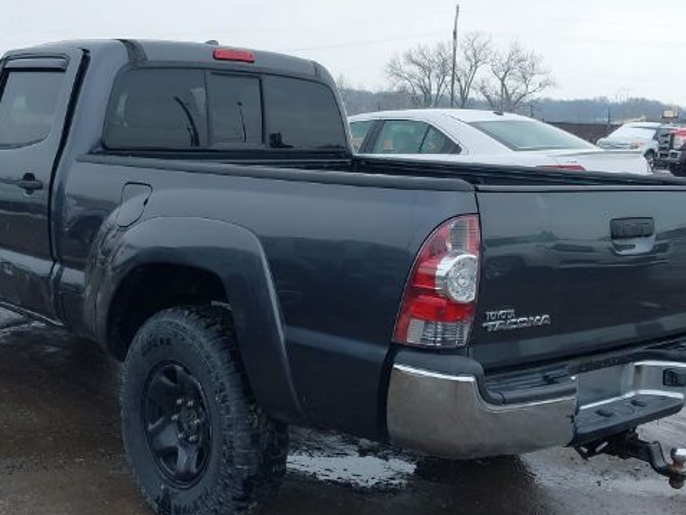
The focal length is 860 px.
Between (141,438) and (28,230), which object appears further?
(28,230)

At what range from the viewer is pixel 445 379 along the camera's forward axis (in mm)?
2602

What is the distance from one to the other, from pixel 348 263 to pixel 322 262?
0.33 feet

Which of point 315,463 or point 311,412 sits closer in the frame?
point 311,412

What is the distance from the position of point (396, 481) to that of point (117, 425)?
5.03 feet

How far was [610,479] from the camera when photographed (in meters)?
4.23

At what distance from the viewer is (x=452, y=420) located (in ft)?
8.60

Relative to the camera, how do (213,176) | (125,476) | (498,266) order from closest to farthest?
(498,266), (213,176), (125,476)

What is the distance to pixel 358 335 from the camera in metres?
2.75

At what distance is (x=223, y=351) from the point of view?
10.3 feet

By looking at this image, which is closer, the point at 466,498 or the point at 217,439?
the point at 217,439

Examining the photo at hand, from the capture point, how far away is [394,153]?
9.12m

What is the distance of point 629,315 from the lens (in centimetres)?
323

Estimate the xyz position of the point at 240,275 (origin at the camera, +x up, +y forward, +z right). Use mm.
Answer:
(-63, 3022, -360)

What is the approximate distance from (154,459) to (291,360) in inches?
37.6

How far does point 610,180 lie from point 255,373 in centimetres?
173

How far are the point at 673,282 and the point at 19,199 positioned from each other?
3.00m

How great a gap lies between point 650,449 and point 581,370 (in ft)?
1.73

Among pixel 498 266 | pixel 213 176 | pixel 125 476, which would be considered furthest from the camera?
pixel 125 476

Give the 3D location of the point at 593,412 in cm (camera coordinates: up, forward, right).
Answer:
(-52, 300, 84)

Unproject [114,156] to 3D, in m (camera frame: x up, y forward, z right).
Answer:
(0.46, 3.87, -1.04)

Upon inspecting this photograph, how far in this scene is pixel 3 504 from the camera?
3.56 m

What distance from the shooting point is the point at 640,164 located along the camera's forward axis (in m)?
8.85
